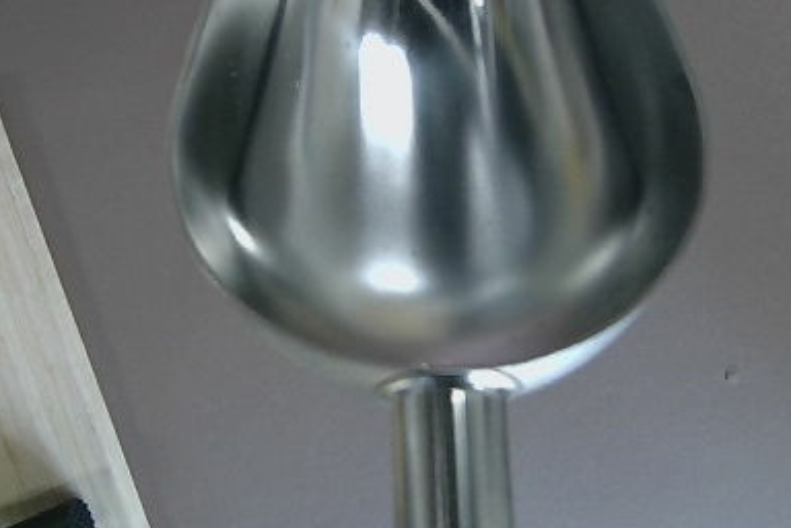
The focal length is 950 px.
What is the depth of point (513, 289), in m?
0.14
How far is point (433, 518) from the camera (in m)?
0.12
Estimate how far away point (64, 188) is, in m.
0.38
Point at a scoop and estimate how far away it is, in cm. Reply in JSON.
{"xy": [439, 157], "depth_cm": 14.5}
